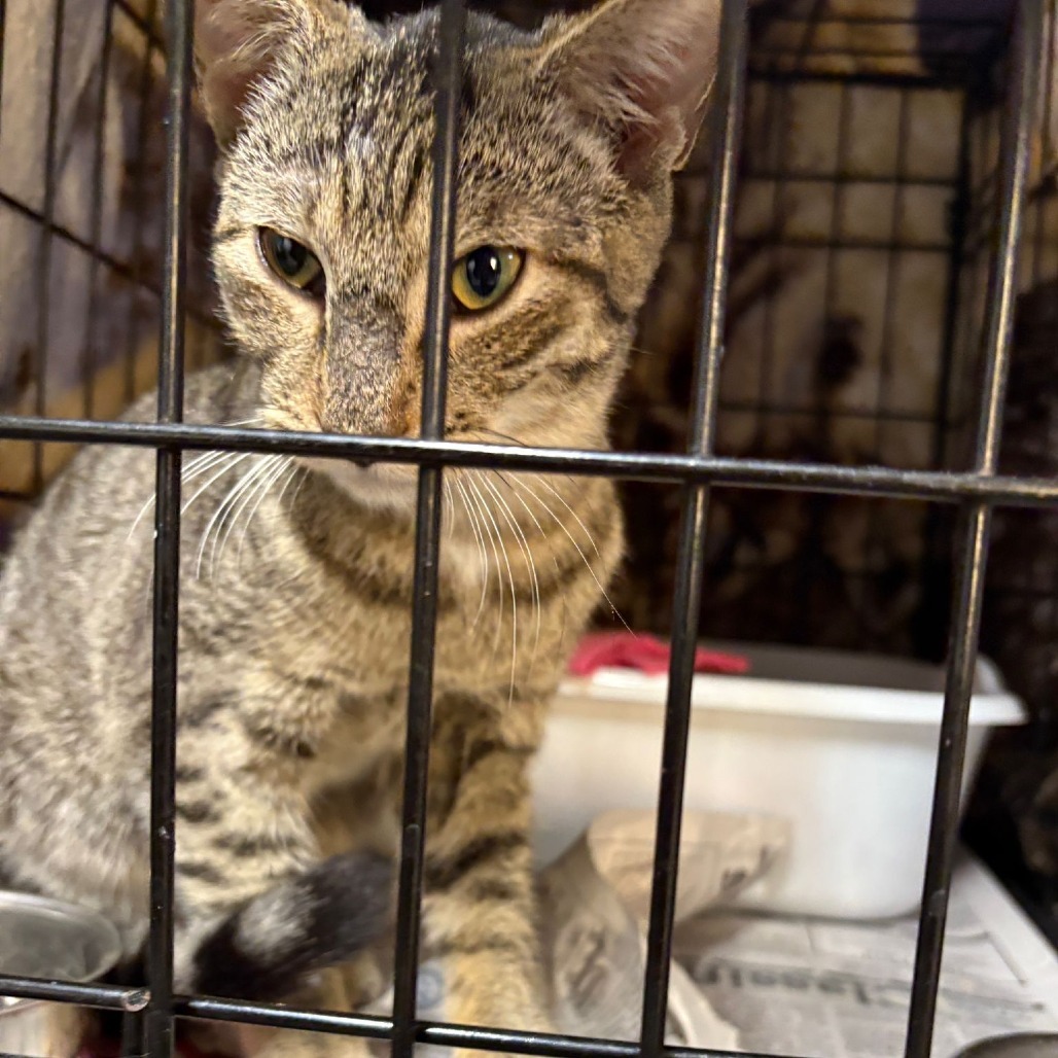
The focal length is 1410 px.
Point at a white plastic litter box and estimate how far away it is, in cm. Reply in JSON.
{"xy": [779, 766], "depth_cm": 82.2}
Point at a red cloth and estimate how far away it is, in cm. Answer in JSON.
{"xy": [643, 655], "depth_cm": 92.0}
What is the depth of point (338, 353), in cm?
57.7
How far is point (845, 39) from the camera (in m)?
1.100
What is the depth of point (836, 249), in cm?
117.5
